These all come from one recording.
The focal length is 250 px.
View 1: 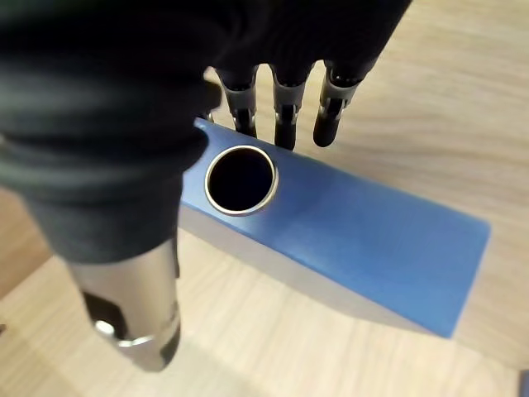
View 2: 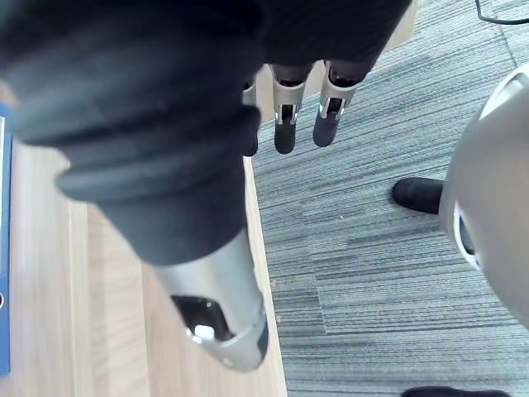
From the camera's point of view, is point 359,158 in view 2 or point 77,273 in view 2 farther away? point 359,158 in view 2
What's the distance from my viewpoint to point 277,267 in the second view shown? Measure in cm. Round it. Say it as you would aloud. sixty-three centimetres
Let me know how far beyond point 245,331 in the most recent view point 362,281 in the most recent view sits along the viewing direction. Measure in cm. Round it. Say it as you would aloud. forty-eight centimetres
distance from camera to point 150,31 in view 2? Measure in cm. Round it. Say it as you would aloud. four centimetres
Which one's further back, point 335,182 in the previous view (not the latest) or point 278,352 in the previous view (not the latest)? point 278,352 in the previous view (not the latest)
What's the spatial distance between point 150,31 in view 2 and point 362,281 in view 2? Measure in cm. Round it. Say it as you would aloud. sixty centimetres
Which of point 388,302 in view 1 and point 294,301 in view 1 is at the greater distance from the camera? point 294,301 in view 1
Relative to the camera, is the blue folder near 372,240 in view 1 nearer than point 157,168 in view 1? no
